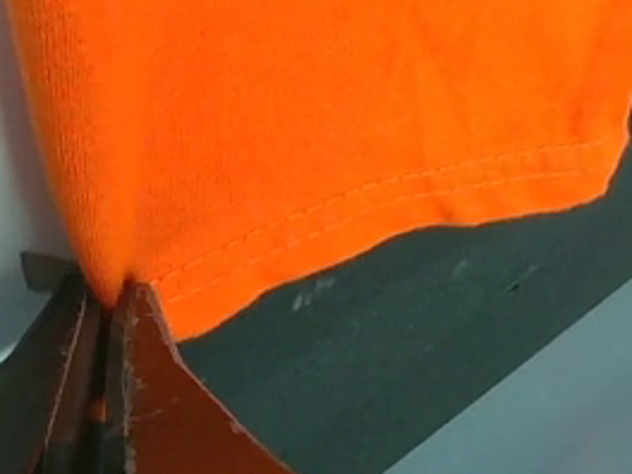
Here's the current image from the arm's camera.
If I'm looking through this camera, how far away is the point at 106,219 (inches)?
5.0 in

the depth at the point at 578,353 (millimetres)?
335 mm

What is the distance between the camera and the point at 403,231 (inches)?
7.2 in

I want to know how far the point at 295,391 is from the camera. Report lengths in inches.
8.3 in

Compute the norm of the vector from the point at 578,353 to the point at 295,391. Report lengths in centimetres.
15.4 cm

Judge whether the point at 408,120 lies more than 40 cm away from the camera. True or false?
False

